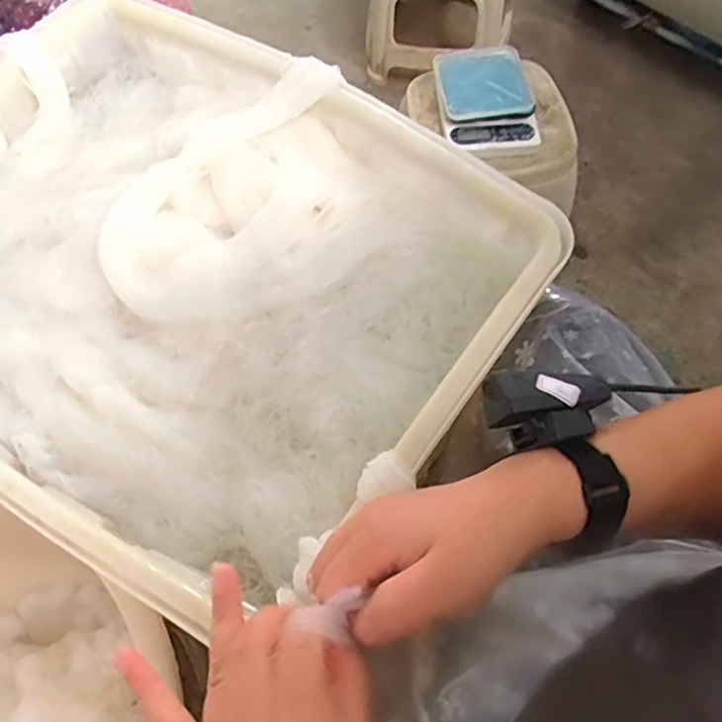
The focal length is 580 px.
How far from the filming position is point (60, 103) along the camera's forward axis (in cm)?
73.6

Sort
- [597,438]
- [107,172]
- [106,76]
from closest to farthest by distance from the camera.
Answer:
[597,438] → [107,172] → [106,76]

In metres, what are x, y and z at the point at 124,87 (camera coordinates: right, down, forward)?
(-0.312, -0.361, 0.768)

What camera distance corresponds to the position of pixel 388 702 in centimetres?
52.3

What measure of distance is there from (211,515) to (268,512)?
53mm

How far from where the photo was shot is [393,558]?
0.941 feet

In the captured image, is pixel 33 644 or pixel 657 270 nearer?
pixel 33 644

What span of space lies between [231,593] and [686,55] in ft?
3.981

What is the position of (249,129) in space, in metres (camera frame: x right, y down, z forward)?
(-0.123, -0.256, 0.643)

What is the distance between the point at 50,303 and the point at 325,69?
1.293ft

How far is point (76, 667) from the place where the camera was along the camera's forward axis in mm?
488

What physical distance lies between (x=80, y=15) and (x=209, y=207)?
0.328 m

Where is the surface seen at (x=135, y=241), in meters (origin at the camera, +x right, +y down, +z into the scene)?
(-0.232, -0.122, 0.599)

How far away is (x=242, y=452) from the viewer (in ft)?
1.800

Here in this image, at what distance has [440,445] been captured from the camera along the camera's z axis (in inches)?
26.71

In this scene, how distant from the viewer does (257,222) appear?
632mm

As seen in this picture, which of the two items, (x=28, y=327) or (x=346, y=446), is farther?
(x=28, y=327)

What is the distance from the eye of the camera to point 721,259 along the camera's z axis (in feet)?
3.312

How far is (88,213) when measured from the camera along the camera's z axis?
26.00 inches

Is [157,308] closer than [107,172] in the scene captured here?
Yes

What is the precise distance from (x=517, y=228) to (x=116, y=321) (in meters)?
0.428

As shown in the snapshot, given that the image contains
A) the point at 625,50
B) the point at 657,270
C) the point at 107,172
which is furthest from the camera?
the point at 625,50

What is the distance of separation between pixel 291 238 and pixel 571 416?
393 mm
